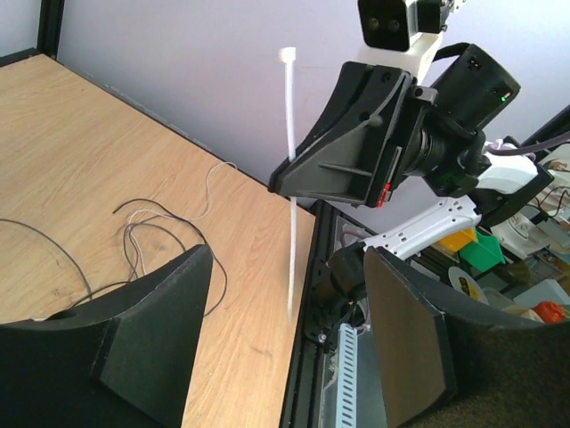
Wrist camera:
| point <307, 88> range from camera (m) | 0.757 |
| closest between point <79, 27> and point <148, 406> | point <148, 406> |
| depth order point <134, 190> vs point <394, 66> - farther | point <134, 190> |
| point <118, 402> depth estimate (m) | 0.073 |
| point <323, 376> depth from viewpoint (m) | 0.578 |
| range point <134, 190> to point <307, 88> (m) | 0.416 |
